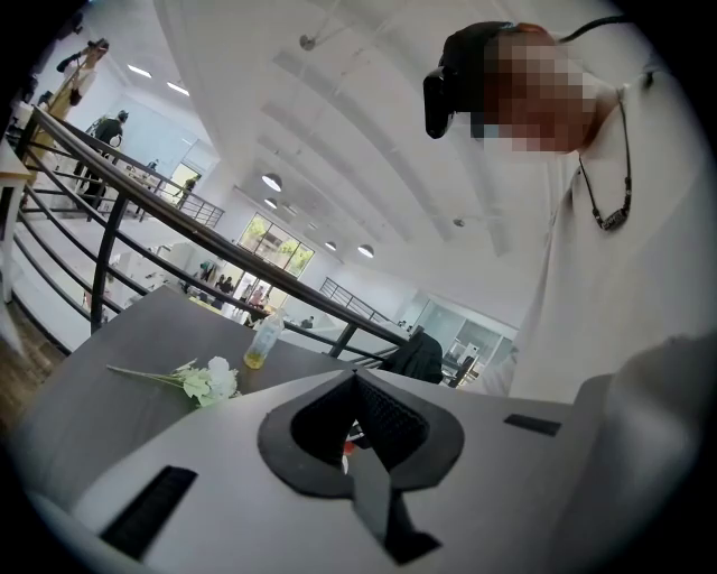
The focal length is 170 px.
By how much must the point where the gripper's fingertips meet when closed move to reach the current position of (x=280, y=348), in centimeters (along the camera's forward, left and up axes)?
(57.4, 33.6, -21.7)

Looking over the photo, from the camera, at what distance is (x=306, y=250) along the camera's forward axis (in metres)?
6.789

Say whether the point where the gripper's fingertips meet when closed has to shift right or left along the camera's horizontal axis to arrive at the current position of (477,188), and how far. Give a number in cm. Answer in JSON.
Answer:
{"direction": "right", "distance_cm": 194.5}

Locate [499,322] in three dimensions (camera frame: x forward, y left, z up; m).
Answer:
(2.731, -2.837, -0.710)

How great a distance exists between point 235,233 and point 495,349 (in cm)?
923.6

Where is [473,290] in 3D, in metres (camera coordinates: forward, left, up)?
(3.401, -2.673, -0.101)

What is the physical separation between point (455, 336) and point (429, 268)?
222.1 centimetres

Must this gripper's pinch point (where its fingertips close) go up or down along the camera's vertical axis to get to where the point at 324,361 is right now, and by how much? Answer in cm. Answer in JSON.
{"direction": "down", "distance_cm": 32.9}

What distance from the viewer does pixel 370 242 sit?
22.688ft

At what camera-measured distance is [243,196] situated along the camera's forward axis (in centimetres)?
523.4

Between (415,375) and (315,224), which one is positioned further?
(315,224)

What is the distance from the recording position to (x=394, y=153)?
2.730m

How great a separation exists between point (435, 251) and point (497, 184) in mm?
2765

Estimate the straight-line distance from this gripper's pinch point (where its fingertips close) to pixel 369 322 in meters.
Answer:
1.035

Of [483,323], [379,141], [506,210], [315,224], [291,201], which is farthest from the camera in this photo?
[315,224]

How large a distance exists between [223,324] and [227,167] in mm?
5888

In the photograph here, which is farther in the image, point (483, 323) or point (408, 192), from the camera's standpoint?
point (483, 323)

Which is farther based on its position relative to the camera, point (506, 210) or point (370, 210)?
point (370, 210)

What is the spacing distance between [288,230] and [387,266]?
4.103 m

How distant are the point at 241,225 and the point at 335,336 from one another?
5.794 meters

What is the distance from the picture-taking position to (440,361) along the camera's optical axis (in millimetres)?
1223

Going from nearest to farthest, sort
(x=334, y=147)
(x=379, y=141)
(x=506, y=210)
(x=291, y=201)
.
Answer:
(x=506, y=210) < (x=379, y=141) < (x=334, y=147) < (x=291, y=201)

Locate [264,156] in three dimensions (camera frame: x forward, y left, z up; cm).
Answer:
(406.7, 276.5, 398.3)

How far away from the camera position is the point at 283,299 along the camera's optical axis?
6444mm

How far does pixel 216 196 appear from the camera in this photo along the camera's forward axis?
163.15 inches

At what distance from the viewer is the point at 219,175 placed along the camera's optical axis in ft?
11.878

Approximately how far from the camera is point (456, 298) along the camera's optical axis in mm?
3643
